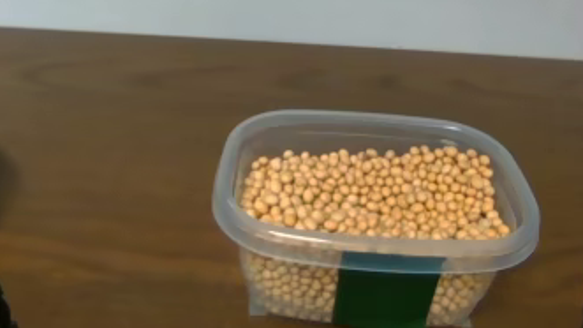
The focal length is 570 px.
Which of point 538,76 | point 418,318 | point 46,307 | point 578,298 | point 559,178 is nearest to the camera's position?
point 418,318

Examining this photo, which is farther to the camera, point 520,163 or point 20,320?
point 520,163

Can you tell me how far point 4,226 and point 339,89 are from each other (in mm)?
304

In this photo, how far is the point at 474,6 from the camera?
23.26 inches

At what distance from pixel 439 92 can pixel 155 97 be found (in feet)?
0.854

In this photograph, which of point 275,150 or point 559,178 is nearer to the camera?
point 275,150

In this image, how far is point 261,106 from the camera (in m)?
0.497

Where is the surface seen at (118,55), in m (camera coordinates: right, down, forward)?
(-0.174, -0.110, 0.569)

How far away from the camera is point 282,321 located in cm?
30.9

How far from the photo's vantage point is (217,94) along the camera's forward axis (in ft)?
1.678

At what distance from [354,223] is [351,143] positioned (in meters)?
0.067

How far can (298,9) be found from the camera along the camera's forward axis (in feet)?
1.951

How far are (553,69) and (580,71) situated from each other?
2.7 centimetres

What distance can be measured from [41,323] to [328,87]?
32.5cm

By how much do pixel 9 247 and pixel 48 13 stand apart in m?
0.342

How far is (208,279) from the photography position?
0.331 meters

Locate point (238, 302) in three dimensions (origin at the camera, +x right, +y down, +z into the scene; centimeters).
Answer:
(-2.9, 7.5, 31.8)

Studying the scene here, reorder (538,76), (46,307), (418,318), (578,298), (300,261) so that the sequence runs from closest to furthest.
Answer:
(300,261) → (418,318) → (46,307) → (578,298) → (538,76)

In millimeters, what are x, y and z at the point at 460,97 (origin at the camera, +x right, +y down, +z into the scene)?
(157, -62, 528)

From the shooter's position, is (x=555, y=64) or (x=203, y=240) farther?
(x=555, y=64)

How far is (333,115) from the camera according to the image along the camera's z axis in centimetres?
34.6

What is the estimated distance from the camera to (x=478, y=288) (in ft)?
0.913

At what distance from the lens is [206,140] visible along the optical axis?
1.476 feet
